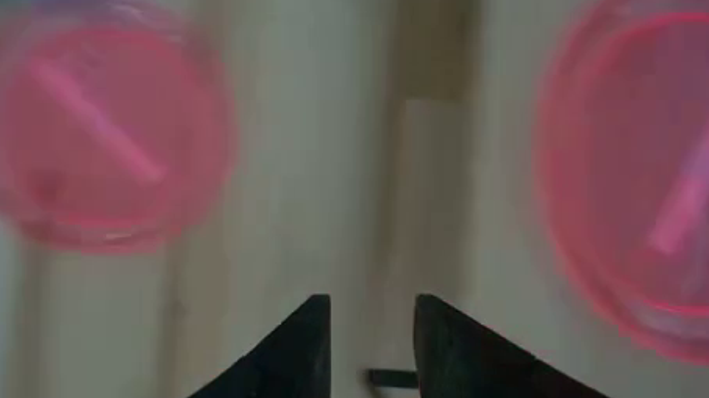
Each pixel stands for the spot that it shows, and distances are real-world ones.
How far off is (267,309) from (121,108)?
0.152 m

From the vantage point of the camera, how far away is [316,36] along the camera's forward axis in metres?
0.332

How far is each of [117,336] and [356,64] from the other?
0.226 m

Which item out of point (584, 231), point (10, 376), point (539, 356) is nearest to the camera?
point (584, 231)

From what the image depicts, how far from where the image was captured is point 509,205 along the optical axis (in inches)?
13.65

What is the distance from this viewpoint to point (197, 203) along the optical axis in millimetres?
307

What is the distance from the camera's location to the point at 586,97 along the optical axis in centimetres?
19.5

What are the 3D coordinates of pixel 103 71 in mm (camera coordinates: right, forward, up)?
(-152, 305, 77)

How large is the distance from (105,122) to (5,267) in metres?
0.104

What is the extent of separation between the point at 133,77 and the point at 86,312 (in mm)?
145

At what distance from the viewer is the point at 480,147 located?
34.6 cm

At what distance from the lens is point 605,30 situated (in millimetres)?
196

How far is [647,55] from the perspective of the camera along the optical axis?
20.0 centimetres

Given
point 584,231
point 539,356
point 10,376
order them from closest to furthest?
point 584,231
point 10,376
point 539,356

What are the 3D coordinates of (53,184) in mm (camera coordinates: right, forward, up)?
(-179, 293, 8)

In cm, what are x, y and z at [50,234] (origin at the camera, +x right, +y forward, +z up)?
(-18.0, 29.0, -2.1)

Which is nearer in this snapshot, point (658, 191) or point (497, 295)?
point (658, 191)

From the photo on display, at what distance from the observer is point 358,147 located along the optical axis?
33.1cm

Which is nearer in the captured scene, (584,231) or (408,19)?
(584,231)

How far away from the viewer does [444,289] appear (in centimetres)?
33.4

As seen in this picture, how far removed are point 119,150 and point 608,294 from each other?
270 millimetres

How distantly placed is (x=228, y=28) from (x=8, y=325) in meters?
0.223

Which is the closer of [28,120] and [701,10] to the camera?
[701,10]
